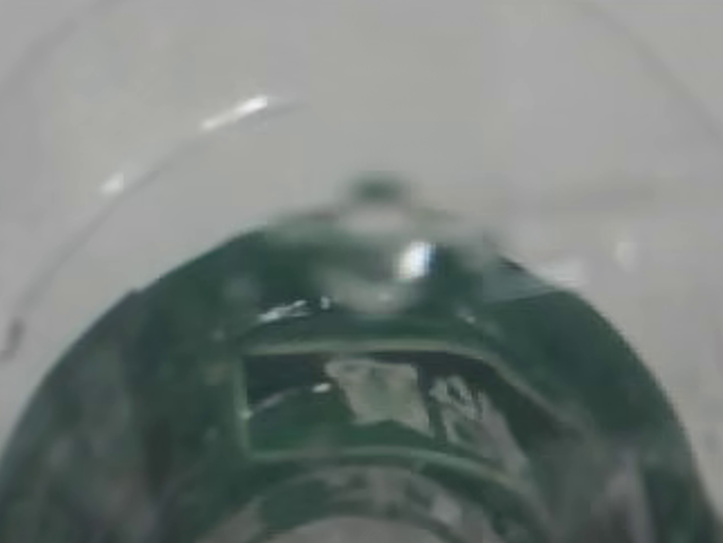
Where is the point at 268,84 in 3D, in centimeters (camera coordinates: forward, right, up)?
(29.6, -2.5, 5.1)

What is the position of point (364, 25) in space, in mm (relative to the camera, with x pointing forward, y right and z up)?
(316, 1, 71)

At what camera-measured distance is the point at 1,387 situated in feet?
0.70

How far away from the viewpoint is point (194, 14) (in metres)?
0.32

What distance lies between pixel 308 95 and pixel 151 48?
5.2 centimetres

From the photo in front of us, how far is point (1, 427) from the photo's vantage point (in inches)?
8.03

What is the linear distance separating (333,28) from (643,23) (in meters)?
0.09

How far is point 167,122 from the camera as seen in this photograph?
284 mm

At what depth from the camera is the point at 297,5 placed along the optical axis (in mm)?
325

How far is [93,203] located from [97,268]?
0.02m

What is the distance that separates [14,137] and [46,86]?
2.4 cm

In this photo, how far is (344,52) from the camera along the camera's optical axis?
30.6cm

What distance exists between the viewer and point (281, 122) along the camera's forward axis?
0.930 ft

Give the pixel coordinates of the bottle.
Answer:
[362, 144]

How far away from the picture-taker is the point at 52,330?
0.23m
